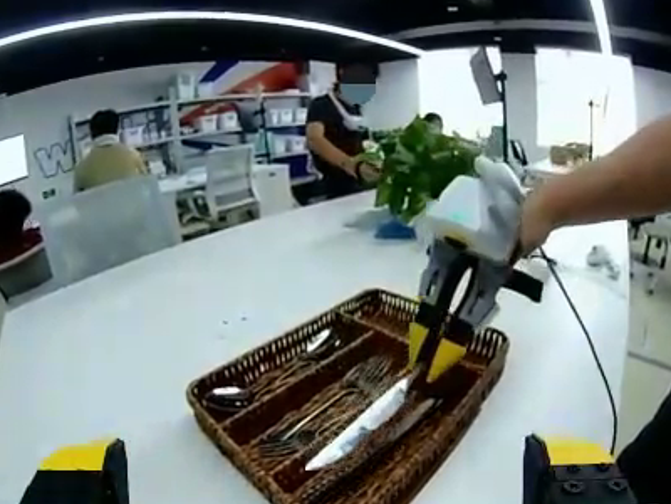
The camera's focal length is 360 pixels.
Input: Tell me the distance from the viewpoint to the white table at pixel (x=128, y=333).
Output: about 570 millimeters
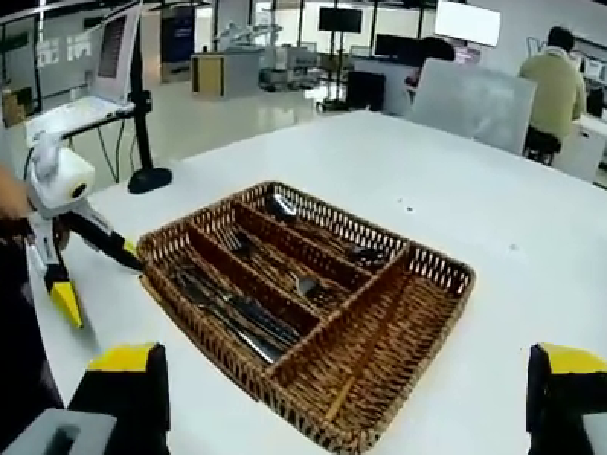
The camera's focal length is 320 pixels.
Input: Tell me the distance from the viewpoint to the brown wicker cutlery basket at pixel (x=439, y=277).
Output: about 381 millimeters
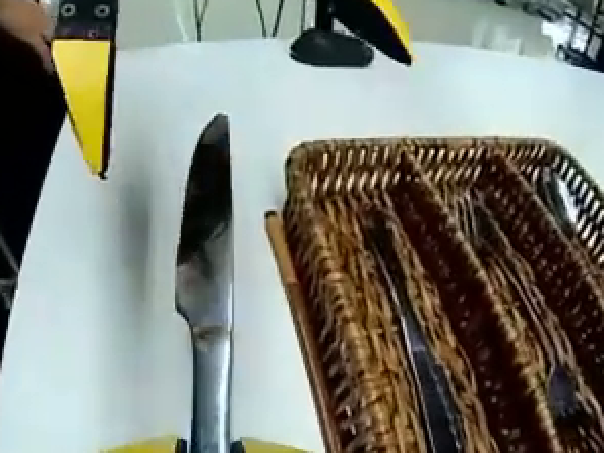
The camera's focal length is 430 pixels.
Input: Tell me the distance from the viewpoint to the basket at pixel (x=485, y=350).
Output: about 212 millimeters
